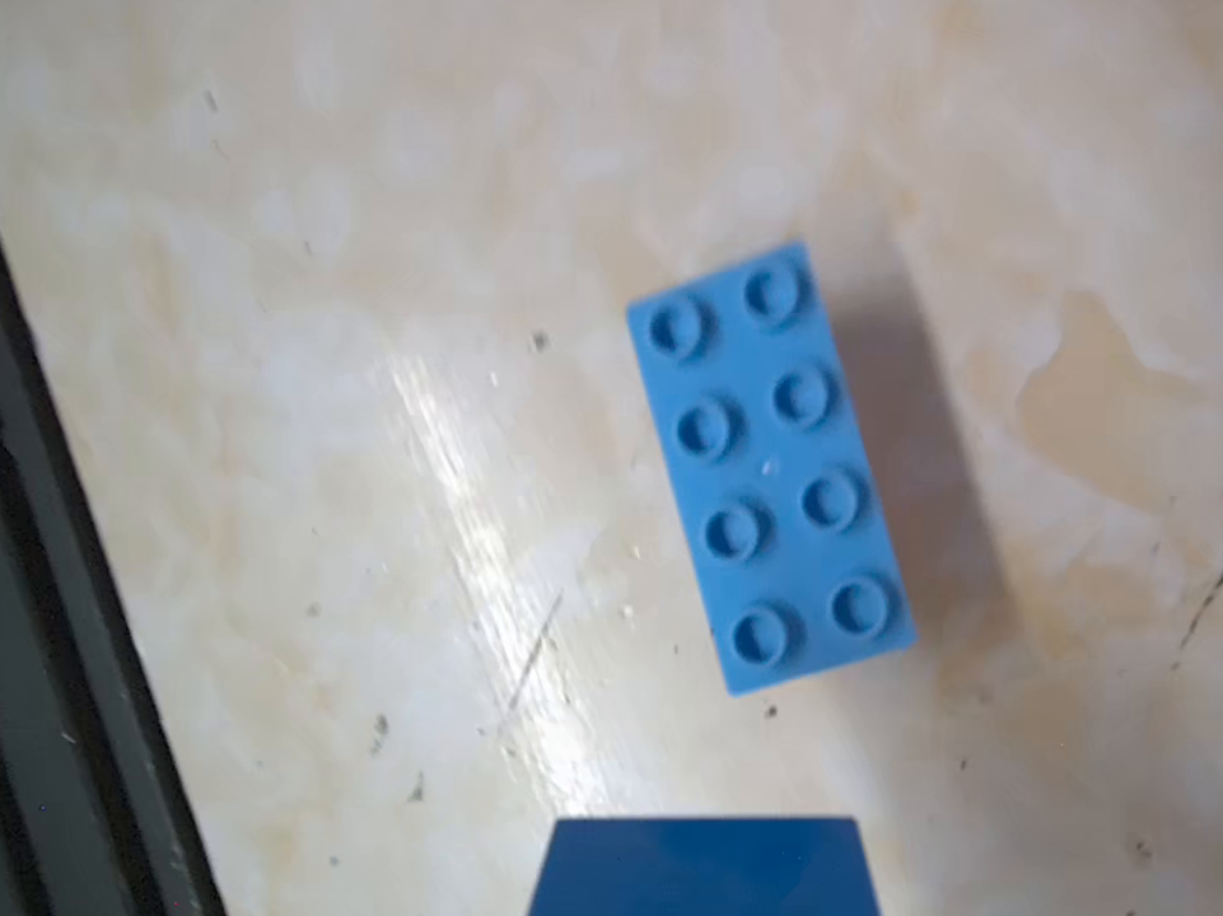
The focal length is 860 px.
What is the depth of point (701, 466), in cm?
13.6
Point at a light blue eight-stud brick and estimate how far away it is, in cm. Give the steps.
Position in the image: (773, 464)
Edges: (713, 273), (825, 669)
Apparent size = sqrt((825 - 713)**2 + (669 - 273)**2) = 412 px
Physical size ~ 6.1 cm
Distance = focal length * physical size / apparent size = 860 * 6.1 / 412 = 12.7 cm
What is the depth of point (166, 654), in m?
0.198
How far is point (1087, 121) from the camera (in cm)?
16.4
